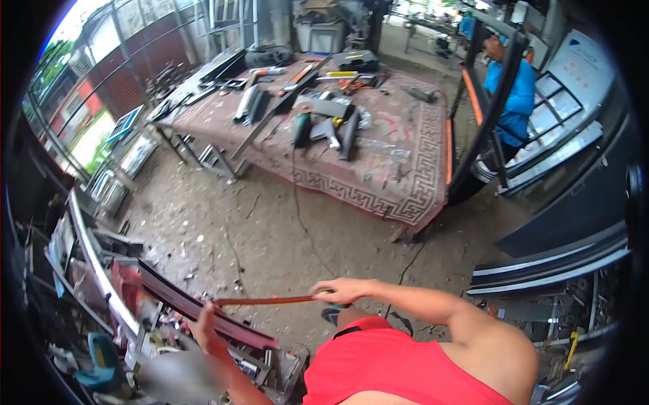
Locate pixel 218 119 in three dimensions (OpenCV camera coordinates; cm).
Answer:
(-66.5, -52.1, 110.3)

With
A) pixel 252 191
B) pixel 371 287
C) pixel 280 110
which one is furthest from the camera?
pixel 252 191

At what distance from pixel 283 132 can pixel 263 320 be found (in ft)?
4.058

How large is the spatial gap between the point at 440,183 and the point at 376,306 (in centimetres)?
94.3

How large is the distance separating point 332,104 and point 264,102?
439mm

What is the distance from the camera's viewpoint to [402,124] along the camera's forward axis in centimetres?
103.5

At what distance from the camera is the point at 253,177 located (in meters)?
1.774

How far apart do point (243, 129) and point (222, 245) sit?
945 millimetres

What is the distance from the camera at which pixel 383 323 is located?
522 millimetres

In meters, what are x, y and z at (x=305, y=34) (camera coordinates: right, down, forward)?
(-0.273, -2.485, 2.305)

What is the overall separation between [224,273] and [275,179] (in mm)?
907

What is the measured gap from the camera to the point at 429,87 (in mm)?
1232

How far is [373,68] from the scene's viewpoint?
4.241 feet

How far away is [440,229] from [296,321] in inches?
51.66

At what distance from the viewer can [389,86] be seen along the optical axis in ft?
3.965

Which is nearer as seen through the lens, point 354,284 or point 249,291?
point 354,284

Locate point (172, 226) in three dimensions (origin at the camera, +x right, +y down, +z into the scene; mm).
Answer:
(-1436, 225, 1556)

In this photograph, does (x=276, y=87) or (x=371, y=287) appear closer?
(x=371, y=287)

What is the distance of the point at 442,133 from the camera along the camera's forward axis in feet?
3.340

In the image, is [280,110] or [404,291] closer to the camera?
[404,291]

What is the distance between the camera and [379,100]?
1133 millimetres

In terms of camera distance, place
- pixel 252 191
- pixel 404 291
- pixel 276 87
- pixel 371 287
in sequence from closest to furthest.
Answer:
pixel 404 291 → pixel 371 287 → pixel 276 87 → pixel 252 191

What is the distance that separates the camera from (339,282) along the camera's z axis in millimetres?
495
